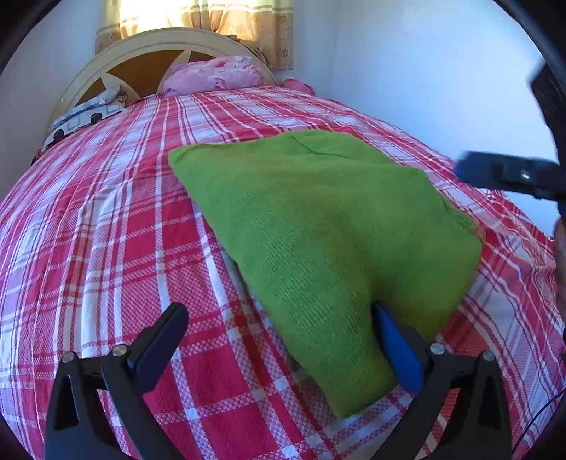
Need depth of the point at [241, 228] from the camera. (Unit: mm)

It's about 132 millimetres away.

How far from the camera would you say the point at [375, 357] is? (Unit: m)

Roughly 0.081 metres.

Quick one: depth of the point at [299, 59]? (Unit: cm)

Depth: 136.5 centimetres.

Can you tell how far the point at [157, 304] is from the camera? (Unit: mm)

128 millimetres or so.

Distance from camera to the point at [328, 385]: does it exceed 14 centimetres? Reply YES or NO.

NO

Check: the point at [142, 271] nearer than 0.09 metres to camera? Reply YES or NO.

NO

